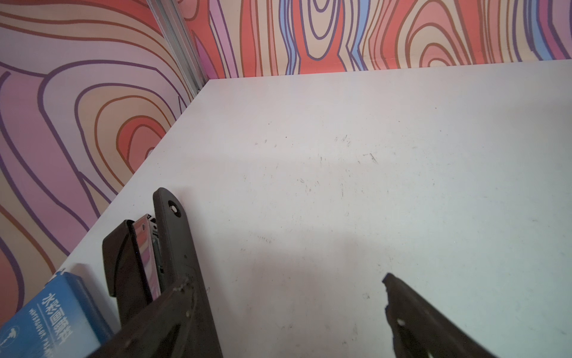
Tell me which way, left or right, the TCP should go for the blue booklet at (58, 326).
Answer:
left
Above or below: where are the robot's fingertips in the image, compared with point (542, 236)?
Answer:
below
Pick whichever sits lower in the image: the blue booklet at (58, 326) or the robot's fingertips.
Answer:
the blue booklet at (58, 326)
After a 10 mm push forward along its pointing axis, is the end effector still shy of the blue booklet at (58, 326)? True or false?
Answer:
true
